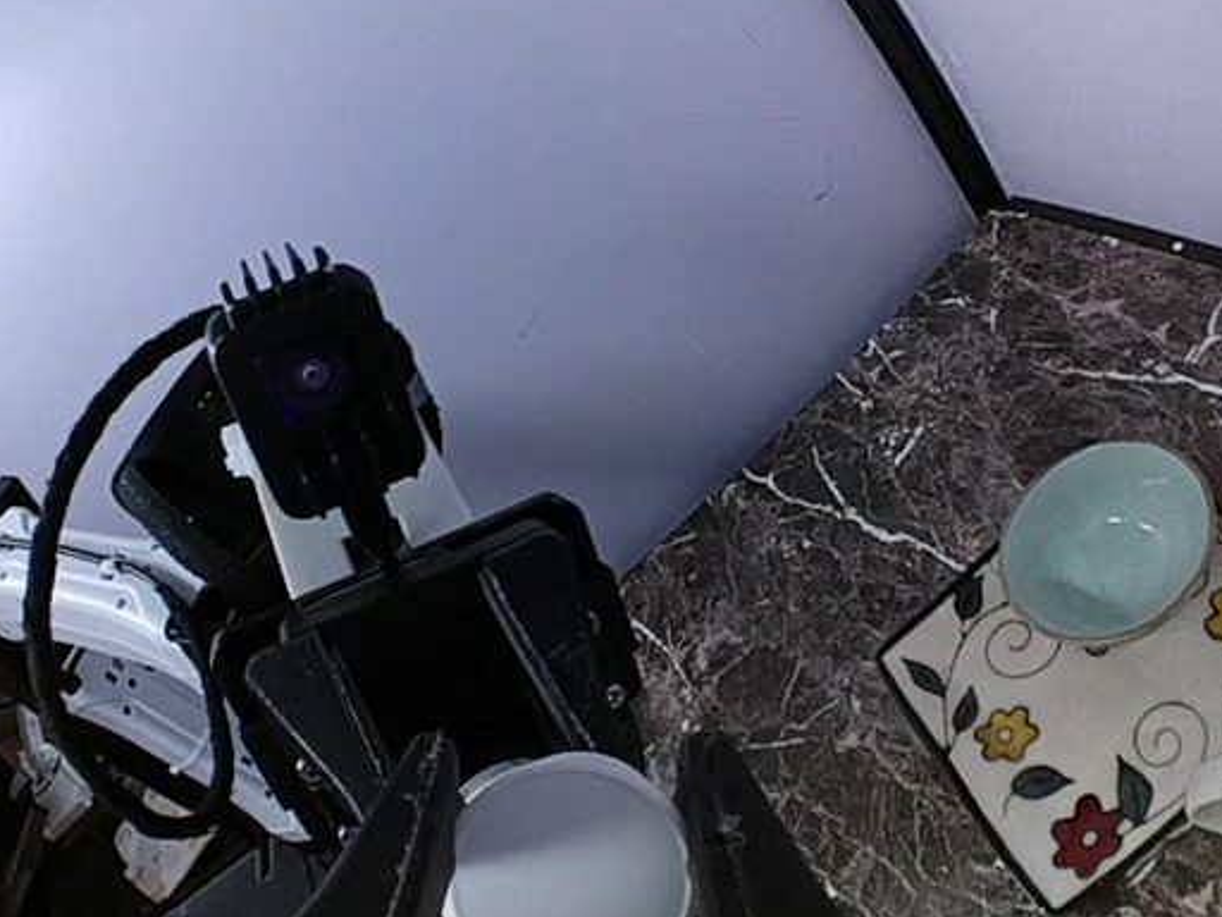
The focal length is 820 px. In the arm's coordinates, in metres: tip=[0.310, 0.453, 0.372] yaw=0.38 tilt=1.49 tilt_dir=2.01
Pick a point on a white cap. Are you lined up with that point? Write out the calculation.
White cap: at (571, 841)
Where the gripper would land if lowered vertically: below the picture
Gap right in the picture ~ 0.003 m
Gap up in the picture ~ -0.013 m (as if seen from straight overhead; perspective puts the point's pixel above the landing spot)
Picture right, in the arm's axes = (cos(yaw), sin(yaw)) = (cos(0.38), sin(0.38)) = (0.929, 0.371)
Picture up, in the arm's axes = (-sin(yaw), cos(yaw)) = (-0.371, 0.929)
Move = gap right * picture right + gap up * picture up = 0.003 * (0.929, 0.371) + (-0.013) * (-0.371, 0.929) = (0.008, -0.011) m
Goal = tip + move = (0.310, 0.453) + (0.008, -0.011) = (0.318, 0.442) m
Length of the move = sqrt(0.008**2 + (-0.011)**2) = 0.014 m
Lined up (within 0.02 m)? 0.014 < 0.02, so yes
